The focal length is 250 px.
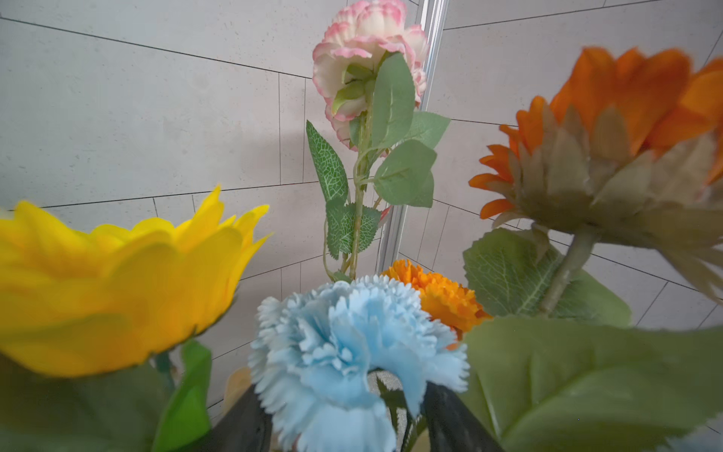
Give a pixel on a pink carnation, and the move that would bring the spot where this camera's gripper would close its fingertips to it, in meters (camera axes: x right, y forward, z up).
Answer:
[368, 59], offset (0.008, 0.047, 0.142)

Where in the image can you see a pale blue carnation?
(343, 343)

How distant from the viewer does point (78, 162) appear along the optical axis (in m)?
0.228

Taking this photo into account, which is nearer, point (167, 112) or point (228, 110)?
point (167, 112)

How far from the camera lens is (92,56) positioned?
210 mm

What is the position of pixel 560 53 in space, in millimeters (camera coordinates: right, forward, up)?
(255, 310, 207)

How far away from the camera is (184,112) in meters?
0.262

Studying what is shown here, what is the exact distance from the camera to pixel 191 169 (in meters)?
0.286

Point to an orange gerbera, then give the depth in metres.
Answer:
(626, 136), 0.074 metres

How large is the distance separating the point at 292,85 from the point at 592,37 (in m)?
0.353

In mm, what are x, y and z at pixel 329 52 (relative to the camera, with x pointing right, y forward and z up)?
(-14, 146, 97)

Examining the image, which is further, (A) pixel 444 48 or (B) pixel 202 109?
(A) pixel 444 48

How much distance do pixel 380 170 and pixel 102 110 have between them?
0.260 metres

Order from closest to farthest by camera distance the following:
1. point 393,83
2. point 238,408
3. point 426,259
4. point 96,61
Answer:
1. point 238,408
2. point 393,83
3. point 96,61
4. point 426,259

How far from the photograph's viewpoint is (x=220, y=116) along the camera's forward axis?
28.3cm

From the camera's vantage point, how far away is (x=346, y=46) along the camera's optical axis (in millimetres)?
141

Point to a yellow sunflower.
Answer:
[117, 285]

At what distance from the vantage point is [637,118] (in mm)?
73

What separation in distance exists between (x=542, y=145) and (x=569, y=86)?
18 millimetres

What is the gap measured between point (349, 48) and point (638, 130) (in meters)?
0.127

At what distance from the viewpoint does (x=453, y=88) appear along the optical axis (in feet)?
1.356
